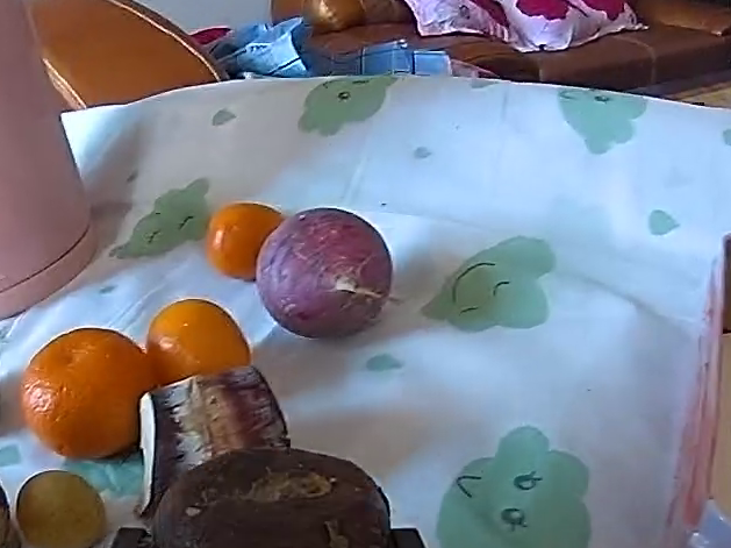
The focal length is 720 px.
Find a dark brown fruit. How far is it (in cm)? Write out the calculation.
Pixel: (269, 541)
Edges: (153, 545), (386, 545)
Apparent size = 386 - 153 = 233 px
Actual size ~ 3.6 cm
Distance = focal length * actual size / apparent size = 720 * 3.6 / 233 = 11.1 cm
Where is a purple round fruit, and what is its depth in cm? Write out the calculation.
Pixel: (327, 269)
Edges: (256, 273), (392, 273)
Apparent size = 392 - 256 = 136 px
Actual size ~ 5.1 cm
Distance = focal length * actual size / apparent size = 720 * 5.1 / 136 = 27.0 cm
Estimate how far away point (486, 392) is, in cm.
24.0
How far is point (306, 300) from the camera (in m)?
0.26
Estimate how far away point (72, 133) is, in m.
0.45
